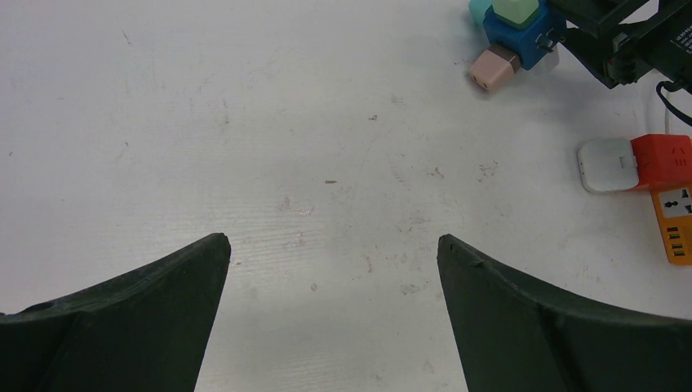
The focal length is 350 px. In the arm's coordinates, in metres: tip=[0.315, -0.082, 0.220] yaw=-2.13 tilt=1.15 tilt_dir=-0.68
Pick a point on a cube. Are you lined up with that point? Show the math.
Cube: at (522, 37)
Where the gripper would land if lowered straight down: (289, 267)
Gap right in the image: about 0.233 m
Gap up in the image: about 0.245 m
Image right, in the arm's axes = (cos(yaw), sin(yaw)) = (cos(-2.13), sin(-2.13)) = (-0.531, -0.848)
Image up, in the arm's axes = (-sin(yaw), cos(yaw)) = (0.848, -0.531)
Move = gap right * image right + gap up * image up = 0.233 * (-0.531, -0.848) + 0.245 * (0.848, -0.531) = (0.084, -0.328) m
Goal = tip + move = (0.315, -0.082) + (0.084, -0.328) = (0.399, -0.410) m
Length of the move = sqrt(0.084^2 + (-0.328)^2) = 0.339 m
Lined up (within 0.02 m)? 0.339 >= 0.02, so no
